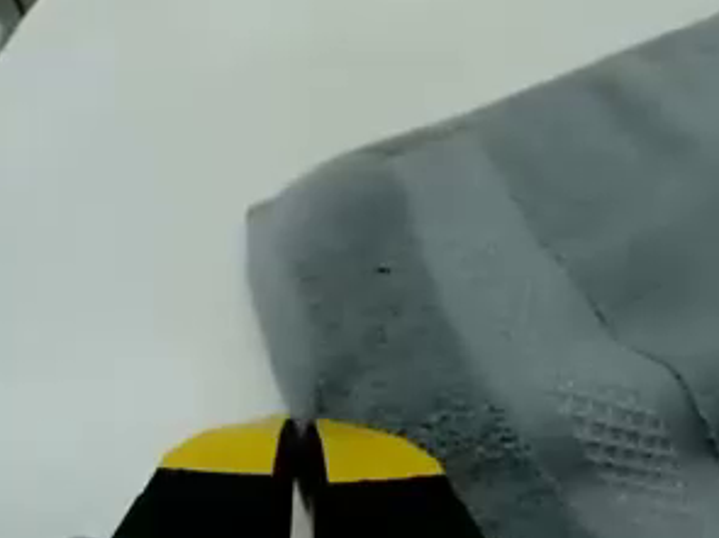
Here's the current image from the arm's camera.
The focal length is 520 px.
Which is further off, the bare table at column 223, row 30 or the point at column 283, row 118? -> The bare table at column 223, row 30
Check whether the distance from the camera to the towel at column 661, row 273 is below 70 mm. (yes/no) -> No
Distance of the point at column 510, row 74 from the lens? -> 233 mm
